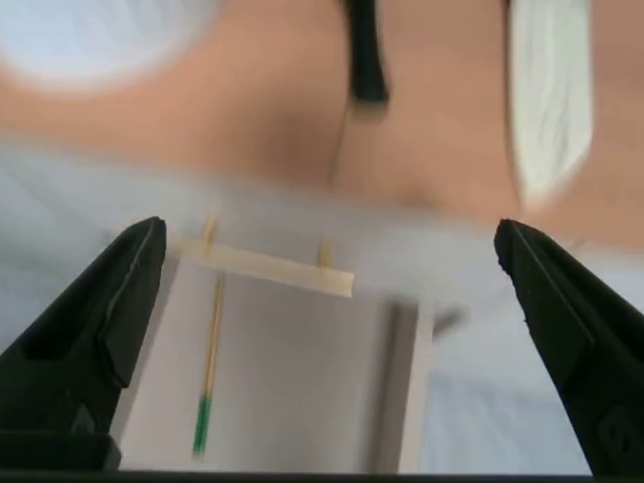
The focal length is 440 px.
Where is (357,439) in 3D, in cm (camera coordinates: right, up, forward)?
(4.5, -25.1, 55.9)

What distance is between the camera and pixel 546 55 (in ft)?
0.910

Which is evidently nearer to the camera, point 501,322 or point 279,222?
point 279,222

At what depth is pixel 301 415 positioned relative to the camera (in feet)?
1.853

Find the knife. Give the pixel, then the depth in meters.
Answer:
[549, 101], 0.266 meters

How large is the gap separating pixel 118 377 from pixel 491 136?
0.242 metres

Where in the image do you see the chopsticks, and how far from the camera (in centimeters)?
(211, 362), 57.8 centimeters

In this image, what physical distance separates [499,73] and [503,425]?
82.5cm

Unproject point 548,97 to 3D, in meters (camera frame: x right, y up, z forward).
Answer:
(0.135, 0.086, 0.267)

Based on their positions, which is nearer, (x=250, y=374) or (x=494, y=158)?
(x=494, y=158)

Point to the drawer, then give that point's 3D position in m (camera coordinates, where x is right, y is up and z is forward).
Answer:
(303, 389), at (-0.024, -0.194, 0.576)

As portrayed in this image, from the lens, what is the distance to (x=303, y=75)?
26.8cm

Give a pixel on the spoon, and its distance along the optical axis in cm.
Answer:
(365, 62), 25.8 cm

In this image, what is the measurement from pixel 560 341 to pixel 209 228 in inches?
12.11

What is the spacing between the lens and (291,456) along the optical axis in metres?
0.548

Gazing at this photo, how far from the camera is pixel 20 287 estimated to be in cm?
95.7

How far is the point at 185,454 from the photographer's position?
1.779ft

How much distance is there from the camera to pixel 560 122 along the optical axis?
0.262 meters

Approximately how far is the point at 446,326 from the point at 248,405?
0.891 feet

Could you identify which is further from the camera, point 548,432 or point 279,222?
point 548,432

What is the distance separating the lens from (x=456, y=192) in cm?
24.8
